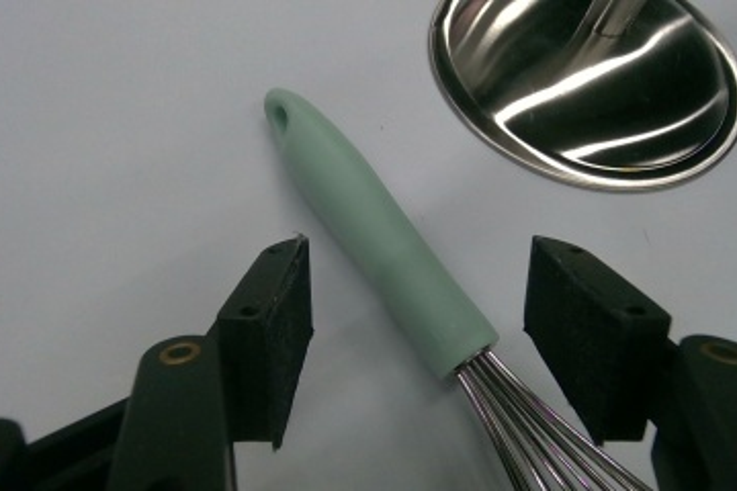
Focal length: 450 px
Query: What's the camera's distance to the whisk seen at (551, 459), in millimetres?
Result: 99 millimetres.
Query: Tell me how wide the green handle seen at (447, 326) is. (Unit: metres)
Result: 0.023 metres.
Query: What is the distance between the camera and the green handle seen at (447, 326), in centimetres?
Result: 12.8 centimetres.
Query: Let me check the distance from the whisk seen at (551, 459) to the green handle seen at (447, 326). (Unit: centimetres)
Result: 4.3 centimetres.
